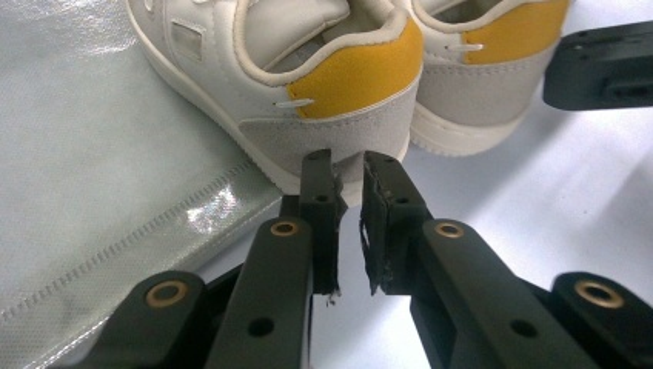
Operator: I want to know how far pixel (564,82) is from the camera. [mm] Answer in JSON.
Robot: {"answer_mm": 139}
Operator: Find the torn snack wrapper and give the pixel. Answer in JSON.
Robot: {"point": null}
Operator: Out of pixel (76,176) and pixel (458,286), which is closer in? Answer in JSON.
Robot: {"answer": "pixel (458,286)"}
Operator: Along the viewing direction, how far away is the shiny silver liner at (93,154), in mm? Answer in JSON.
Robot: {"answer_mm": 142}
